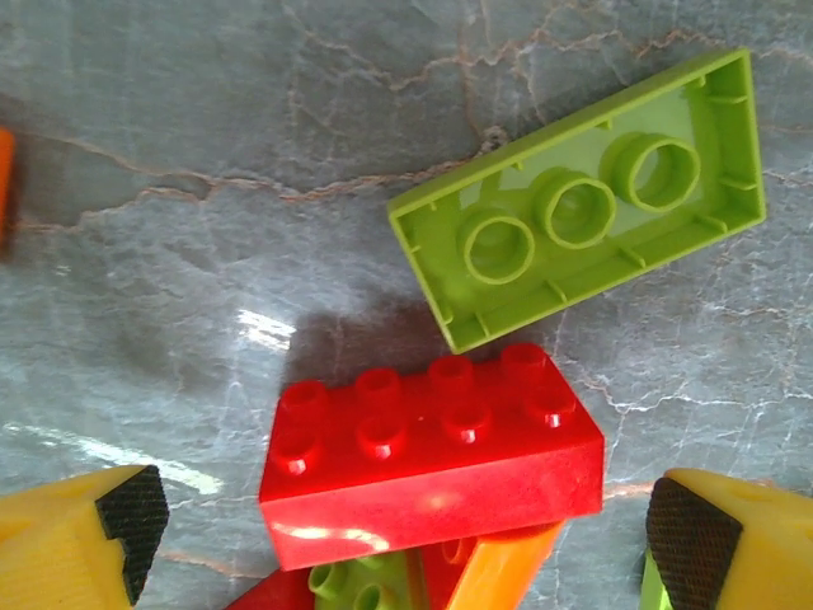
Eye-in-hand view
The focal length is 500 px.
Input: Horizontally in the photo, is the path from the green lego @ [648, 177] to the orange lego @ [478, 572] to the right or to the left?
(A) right
(B) left
Output: B
Input: The green lego @ [648, 177] stays where it is. Does the red lego @ [459, 450] need to be moved left or right to reach it?
(A) right
(B) left
Output: A
Input: quick one: in the image, would the green lego @ [648, 177] go down or up to get to the orange lego @ [478, 572]?
(A) up
(B) down
Output: B
Input: To land on the green lego @ [648, 177], should the red lego @ [459, 450] move up or down on screen?
(A) down
(B) up
Output: B
